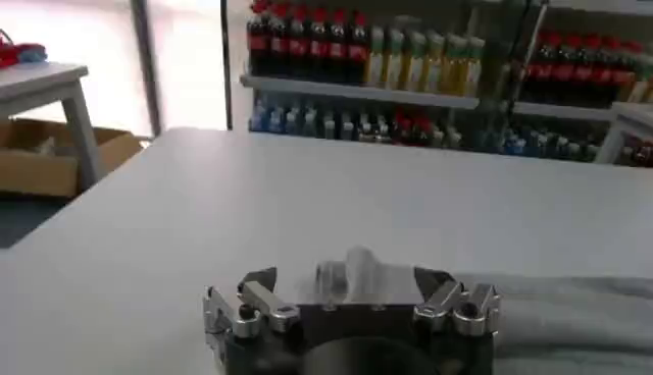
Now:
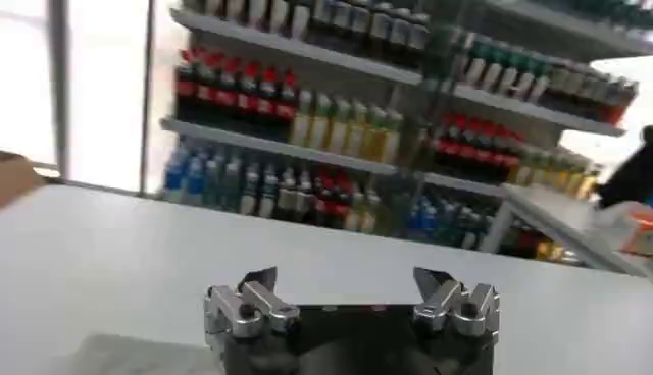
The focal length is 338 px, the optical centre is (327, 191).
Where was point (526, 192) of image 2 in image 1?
[645, 108]
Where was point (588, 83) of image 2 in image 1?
out of view
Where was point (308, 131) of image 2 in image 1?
[383, 71]
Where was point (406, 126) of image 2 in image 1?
[488, 53]
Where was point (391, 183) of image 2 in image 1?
[474, 118]
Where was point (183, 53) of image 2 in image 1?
[252, 6]
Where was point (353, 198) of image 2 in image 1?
[433, 137]
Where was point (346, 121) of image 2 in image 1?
[422, 55]
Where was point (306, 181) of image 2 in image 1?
[383, 125]
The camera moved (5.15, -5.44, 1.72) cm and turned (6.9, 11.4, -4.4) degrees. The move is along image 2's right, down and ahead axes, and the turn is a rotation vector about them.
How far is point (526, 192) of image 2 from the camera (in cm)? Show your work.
Same point in image 1: (645, 108)
Lens distortion: small
With the camera's turn undone = (645, 108) rotated by (-6.9, -11.4, 4.4) degrees = (536, 177)
Parallax in y = 177 − 192 = -15 px
Pixels from centre = 177 − 191 = -14 px
Depth = (focal length × move down − pixels from centre × move ahead) ÷ parallax = (338 × (-5.44) − (-14) × 1.72) ÷ (-15) = (-1838.72 − (-24.08)) ÷ (-15) = -1814.64 ÷ (-15) = 121.0 cm
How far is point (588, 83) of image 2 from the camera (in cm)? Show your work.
Same point in image 1: out of view, so can't triangulate
Depth ≈ 136.9 cm
